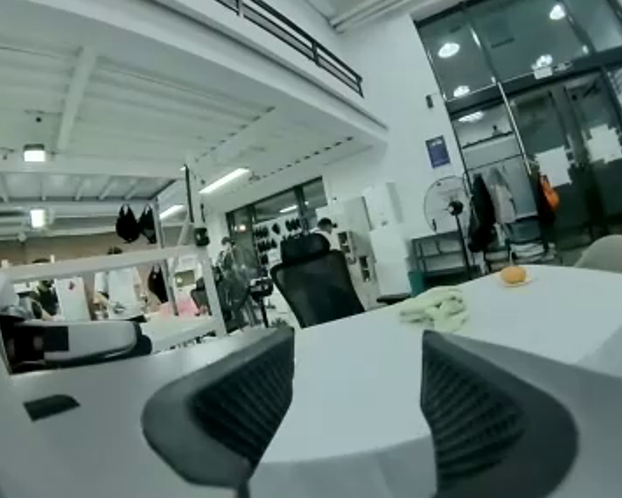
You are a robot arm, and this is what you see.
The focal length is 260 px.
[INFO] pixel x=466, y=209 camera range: 3.172 metres
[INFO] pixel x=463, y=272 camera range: 3.334 metres
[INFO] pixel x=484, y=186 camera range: 3.003 metres
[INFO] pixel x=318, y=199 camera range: 5.178 metres
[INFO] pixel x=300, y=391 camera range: 0.583 metres
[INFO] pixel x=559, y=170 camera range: 2.585 metres
